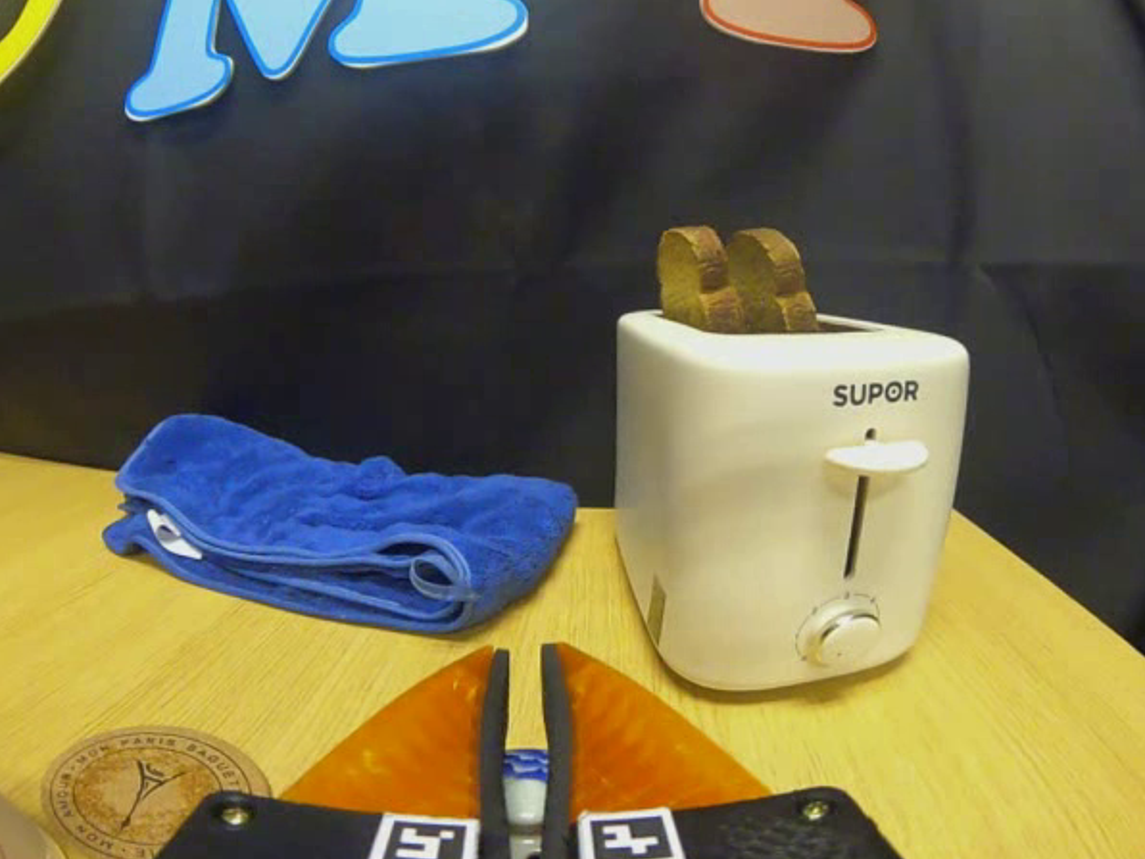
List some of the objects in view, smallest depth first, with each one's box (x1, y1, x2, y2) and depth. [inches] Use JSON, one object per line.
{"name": "white toaster", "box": [615, 311, 968, 690], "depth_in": 7.3}
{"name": "toast slice", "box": [657, 227, 747, 334], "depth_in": 10.4}
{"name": "toast slice", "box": [724, 229, 818, 334], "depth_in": 10.5}
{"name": "blue towel", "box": [104, 415, 576, 632], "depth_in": 14.3}

